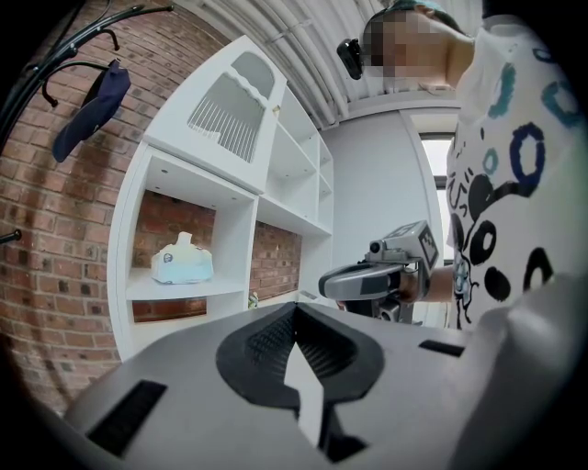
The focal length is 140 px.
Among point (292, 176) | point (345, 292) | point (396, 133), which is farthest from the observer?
point (396, 133)

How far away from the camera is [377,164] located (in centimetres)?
115.2

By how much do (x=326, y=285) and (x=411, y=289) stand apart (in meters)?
0.123

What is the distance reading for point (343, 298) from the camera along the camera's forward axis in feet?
0.468

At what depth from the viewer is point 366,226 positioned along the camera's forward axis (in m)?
1.138

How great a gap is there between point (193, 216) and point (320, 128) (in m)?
1.822

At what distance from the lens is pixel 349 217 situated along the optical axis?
48.48 inches

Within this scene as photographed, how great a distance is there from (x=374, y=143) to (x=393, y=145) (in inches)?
7.92

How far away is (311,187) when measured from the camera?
2.486 feet

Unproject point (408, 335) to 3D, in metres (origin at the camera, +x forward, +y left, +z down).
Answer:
(0.044, -0.053, 0.047)

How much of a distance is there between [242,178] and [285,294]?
31.44 inches

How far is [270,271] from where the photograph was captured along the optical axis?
873mm

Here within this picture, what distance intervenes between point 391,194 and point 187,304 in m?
1.559

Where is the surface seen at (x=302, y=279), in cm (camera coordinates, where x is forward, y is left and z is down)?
(103.0, -6.8, 34.9)

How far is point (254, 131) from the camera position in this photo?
1.121 ft

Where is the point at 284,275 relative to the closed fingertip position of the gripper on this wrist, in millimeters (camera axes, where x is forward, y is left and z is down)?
(886, 78, 255)

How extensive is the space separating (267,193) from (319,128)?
1439mm

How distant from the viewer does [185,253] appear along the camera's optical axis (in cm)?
25.9

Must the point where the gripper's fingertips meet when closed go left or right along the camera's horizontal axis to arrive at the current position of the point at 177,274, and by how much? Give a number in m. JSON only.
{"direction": "left", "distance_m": 0.249}

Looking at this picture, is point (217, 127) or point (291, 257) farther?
point (291, 257)

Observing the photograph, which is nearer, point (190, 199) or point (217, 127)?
point (217, 127)

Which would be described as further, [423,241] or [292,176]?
[292,176]

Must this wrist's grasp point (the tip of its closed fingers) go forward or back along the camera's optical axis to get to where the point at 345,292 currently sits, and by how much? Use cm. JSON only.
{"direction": "forward", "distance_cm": 3.2}

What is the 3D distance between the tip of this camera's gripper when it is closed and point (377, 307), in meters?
0.154

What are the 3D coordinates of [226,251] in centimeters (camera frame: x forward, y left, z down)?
(40.3, 20.8, 5.3)

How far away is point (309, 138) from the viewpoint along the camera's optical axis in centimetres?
83.7

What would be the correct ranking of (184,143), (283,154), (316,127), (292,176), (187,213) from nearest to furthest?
(184,143)
(187,213)
(283,154)
(292,176)
(316,127)
